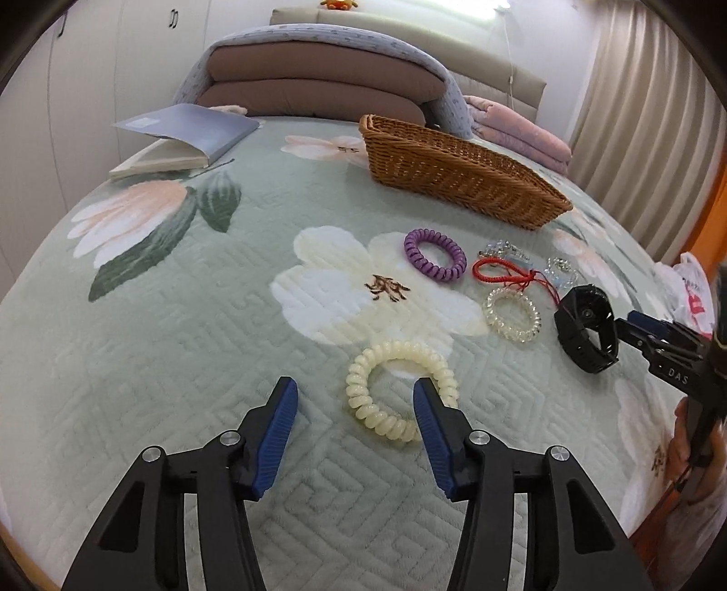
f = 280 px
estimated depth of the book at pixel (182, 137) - 26 cm
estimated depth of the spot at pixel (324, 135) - 45 cm
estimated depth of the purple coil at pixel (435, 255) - 22 cm
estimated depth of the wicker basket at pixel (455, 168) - 26 cm
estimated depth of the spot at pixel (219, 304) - 15 cm
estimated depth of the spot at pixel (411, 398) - 13 cm
